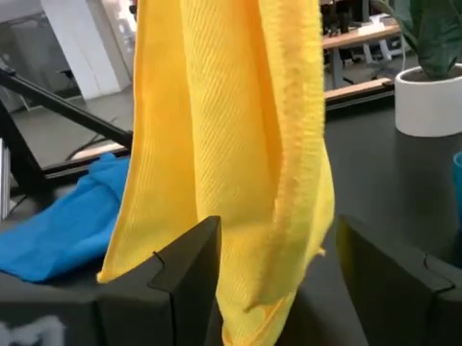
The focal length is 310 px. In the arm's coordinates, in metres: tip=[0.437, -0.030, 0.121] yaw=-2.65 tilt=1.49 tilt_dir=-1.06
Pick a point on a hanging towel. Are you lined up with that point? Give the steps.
Hanging towel: pixel (228, 126)
Where the gripper would land if lowered vertically: (277, 227)
Error right in the image ~ -0.011 m
Error up in the image ~ 0.025 m
Image right, in the arm's axes = (cos(yaw), sin(yaw)) = (cos(-2.65), sin(-2.65)) = (-0.882, -0.472)
Image up, in the arm's axes = (-sin(yaw), cos(yaw)) = (0.472, -0.882)
Move = error right * image right + error up * image up = -0.011 * (-0.882, -0.472) + 0.025 * (0.472, -0.882) = (0.022, -0.017) m
Goal = tip + move = (0.437, -0.030) + (0.022, -0.017) = (0.459, -0.047) m
Distance to move = sqrt(0.022**2 + (-0.017)**2) = 0.028 m
Lined up (within 0.02 m)? 0.028 >= 0.02, so no
